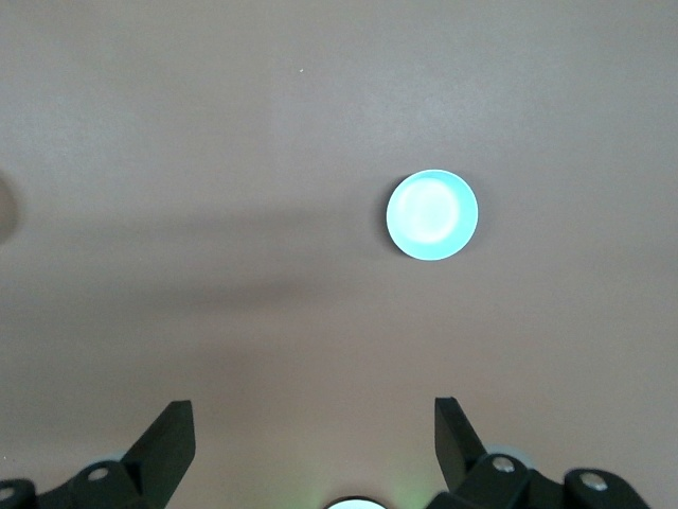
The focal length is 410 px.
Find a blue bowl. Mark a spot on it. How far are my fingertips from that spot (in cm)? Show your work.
Where the fingertips would meet: at (314, 405), depth ≈ 16.4 cm
Blue bowl: at (431, 211), depth ≈ 58.1 cm
Ahead = object depth - fingertip depth = 58.1 - 16.4 = 41.7 cm
Right of the fingertips ≈ 13.8 cm
Down from the fingertips ≈ -12.3 cm
Distance = √(ahead² + right² + down²) = √(41.7² + 13.8² + (-12.3)²) = 45.6 cm
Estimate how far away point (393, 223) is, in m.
0.575
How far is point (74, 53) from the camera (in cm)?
53.7
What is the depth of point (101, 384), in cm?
66.0
